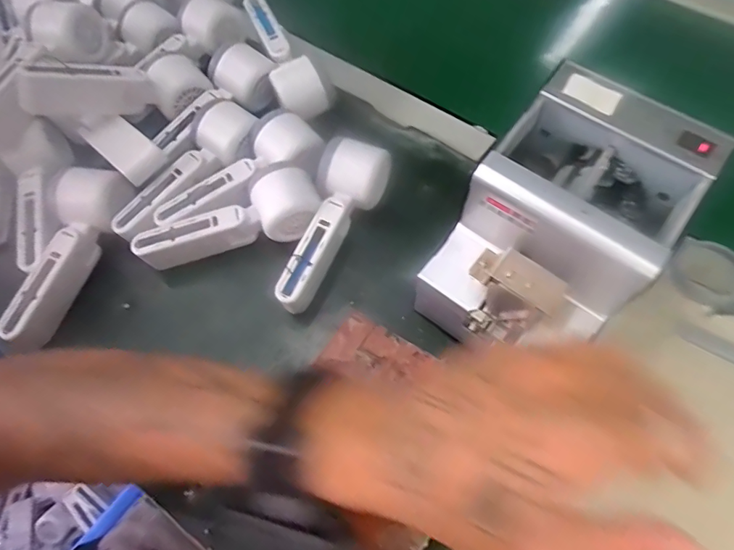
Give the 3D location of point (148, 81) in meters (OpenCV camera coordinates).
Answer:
(-0.209, -0.185, 0.452)

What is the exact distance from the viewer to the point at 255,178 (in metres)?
0.426

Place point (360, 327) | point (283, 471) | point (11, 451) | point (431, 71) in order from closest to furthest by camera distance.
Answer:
1. point (283, 471)
2. point (11, 451)
3. point (360, 327)
4. point (431, 71)

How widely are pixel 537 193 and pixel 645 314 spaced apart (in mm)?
185

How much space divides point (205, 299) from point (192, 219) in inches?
3.00

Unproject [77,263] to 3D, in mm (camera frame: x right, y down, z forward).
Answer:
(-255, -10, 423)

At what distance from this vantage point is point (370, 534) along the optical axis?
1.059 feet

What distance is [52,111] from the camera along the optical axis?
0.433 meters

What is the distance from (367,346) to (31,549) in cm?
84.5

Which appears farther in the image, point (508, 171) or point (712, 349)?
point (712, 349)

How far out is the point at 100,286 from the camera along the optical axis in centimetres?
43.8

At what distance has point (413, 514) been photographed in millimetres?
210

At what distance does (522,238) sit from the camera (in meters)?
0.346

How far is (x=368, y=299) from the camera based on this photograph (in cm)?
44.1

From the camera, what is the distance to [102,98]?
1.434ft

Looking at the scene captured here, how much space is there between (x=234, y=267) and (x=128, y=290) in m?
0.096

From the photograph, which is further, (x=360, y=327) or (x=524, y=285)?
(x=360, y=327)

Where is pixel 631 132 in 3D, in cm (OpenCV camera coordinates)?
(17.7, -9.6, 32.0)

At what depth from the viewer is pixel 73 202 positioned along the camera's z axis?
1.377 ft

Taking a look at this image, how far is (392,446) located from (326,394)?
0.041 metres

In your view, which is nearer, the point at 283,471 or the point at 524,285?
the point at 283,471

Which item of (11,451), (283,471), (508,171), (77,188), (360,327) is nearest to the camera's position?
(283,471)

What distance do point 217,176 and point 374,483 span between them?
32.0 centimetres
